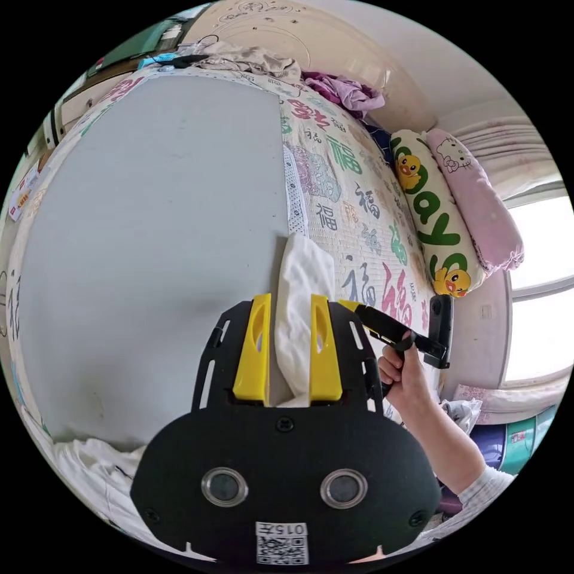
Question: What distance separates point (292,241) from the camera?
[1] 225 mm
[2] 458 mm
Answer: 1

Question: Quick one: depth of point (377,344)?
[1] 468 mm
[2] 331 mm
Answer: 2

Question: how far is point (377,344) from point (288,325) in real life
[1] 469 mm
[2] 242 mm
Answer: 2

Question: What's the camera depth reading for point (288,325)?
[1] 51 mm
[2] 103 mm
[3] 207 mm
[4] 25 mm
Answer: 3

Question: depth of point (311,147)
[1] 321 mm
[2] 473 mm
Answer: 1

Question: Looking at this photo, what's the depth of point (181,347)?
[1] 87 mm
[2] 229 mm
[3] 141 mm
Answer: 3

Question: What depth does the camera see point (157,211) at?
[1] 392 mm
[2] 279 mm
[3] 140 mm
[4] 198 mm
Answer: 3

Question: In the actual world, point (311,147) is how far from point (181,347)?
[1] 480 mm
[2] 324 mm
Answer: 1

